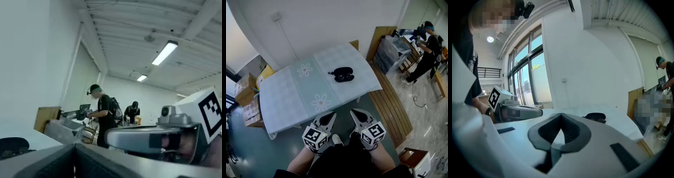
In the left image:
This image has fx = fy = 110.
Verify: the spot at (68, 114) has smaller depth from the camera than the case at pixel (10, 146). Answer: No
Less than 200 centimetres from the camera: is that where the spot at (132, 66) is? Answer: No
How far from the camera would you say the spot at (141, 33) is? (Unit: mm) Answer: Roughly 2375 millimetres
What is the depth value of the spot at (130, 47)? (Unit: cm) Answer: Roughly 301.1 centimetres
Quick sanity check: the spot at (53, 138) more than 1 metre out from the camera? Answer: Yes
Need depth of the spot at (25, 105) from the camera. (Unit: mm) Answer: Roughly 998 millimetres
